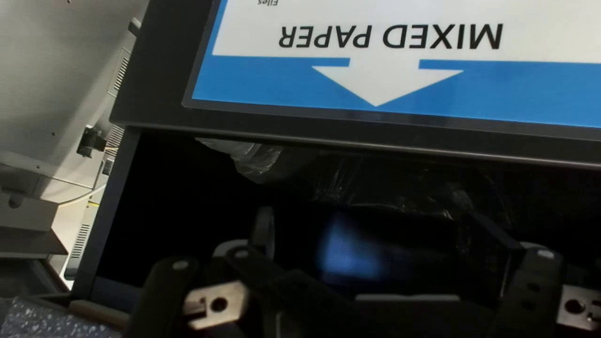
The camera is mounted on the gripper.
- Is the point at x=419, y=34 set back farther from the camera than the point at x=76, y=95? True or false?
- False
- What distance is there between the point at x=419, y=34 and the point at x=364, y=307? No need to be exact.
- 194 mm
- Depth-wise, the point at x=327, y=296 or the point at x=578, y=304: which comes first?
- The point at x=327, y=296
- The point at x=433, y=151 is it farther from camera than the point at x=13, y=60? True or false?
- False
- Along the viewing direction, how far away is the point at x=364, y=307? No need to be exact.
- 92 mm
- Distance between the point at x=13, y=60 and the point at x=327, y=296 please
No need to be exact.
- 661 mm
